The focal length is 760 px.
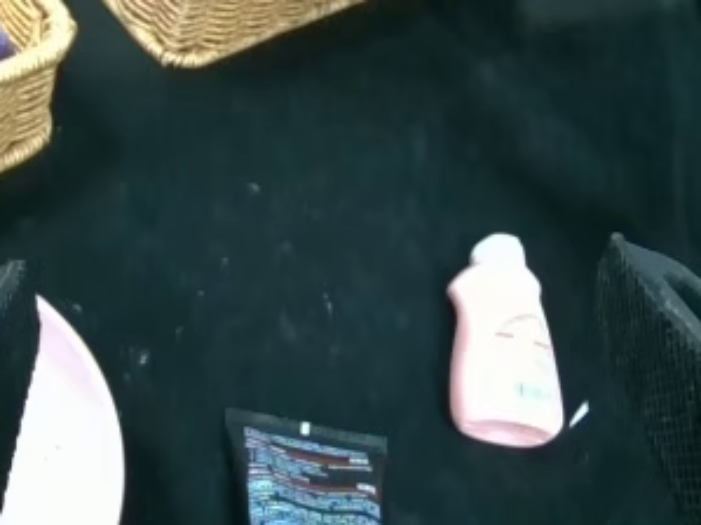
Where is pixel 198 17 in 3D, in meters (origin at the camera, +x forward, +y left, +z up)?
(0.394, 0.080, 0.127)

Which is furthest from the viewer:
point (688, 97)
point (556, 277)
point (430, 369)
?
point (688, 97)

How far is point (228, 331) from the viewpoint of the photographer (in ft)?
1.12

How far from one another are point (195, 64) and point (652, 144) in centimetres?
33.7

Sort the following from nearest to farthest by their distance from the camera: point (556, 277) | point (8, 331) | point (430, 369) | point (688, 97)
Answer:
point (8, 331) < point (430, 369) < point (556, 277) < point (688, 97)

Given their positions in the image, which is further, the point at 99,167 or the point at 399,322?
the point at 399,322

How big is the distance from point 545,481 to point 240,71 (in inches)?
10.69

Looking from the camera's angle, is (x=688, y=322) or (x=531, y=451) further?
(x=531, y=451)

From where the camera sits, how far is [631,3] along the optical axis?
0.36 metres

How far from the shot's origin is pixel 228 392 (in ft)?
1.06

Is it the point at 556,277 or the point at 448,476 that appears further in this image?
the point at 556,277

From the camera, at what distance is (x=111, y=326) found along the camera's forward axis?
0.31m

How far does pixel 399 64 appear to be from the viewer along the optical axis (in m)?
0.50

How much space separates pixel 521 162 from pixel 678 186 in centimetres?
13.4

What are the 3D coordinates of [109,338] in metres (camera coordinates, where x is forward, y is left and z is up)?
(0.311, 0.103, -0.032)

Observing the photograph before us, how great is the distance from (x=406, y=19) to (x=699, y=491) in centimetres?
46.9

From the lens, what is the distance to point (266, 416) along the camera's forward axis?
325 millimetres

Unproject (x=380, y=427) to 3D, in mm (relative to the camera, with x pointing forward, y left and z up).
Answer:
(349, -13, -76)

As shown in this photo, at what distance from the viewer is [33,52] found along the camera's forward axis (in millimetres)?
291

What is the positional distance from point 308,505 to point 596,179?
1.061 feet

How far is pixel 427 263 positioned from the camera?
1.367ft

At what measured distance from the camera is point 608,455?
0.40 meters

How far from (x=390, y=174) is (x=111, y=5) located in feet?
0.59
